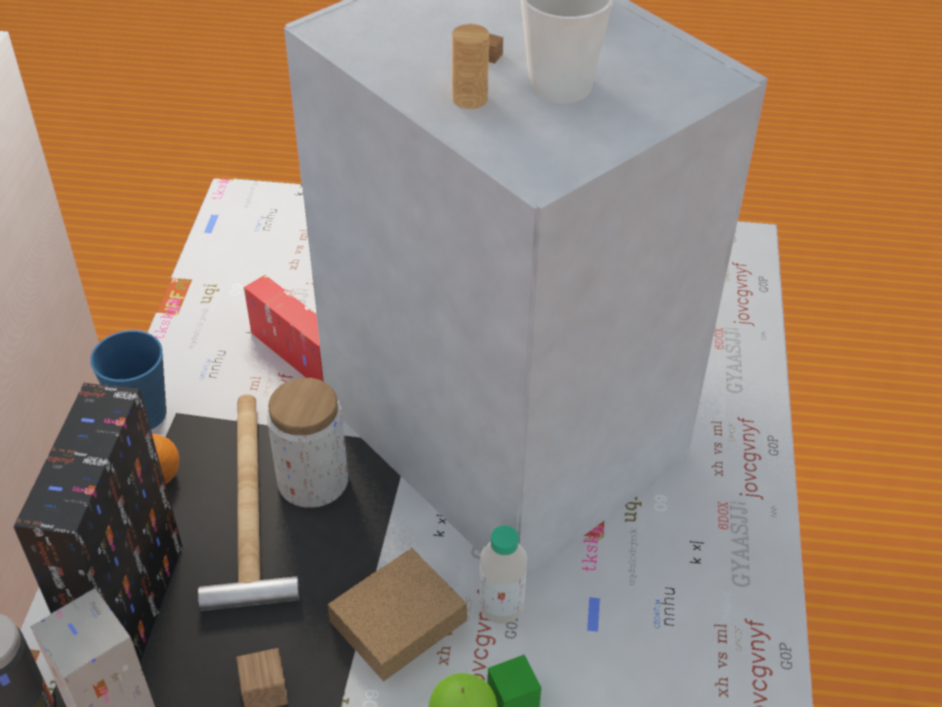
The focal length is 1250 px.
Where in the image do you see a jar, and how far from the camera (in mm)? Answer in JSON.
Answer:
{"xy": [307, 442], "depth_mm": 1422}

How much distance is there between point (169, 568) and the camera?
1.431m

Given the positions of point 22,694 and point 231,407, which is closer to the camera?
point 22,694

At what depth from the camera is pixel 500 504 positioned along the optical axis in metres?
1.364

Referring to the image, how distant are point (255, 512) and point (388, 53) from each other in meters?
0.582

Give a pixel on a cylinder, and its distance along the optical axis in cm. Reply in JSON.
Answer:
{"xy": [470, 66], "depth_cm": 110.6}

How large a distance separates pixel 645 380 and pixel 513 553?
0.236 meters

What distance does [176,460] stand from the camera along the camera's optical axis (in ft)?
4.974

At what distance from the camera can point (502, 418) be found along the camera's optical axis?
1265 mm

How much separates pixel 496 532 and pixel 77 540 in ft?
1.414

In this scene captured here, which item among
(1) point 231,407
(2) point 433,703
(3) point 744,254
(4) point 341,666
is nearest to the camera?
(2) point 433,703

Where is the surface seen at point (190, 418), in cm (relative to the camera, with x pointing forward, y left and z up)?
(161.3, 36.3, -8.4)

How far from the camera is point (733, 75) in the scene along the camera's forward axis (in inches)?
46.51

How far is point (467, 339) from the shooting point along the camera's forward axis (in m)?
1.243

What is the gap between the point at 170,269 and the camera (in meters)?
3.082

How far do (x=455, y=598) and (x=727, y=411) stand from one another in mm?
472

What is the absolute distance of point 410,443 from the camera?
147.8cm

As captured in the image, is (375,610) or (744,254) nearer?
(375,610)

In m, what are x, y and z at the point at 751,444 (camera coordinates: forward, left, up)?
(1.591, -0.358, -0.116)
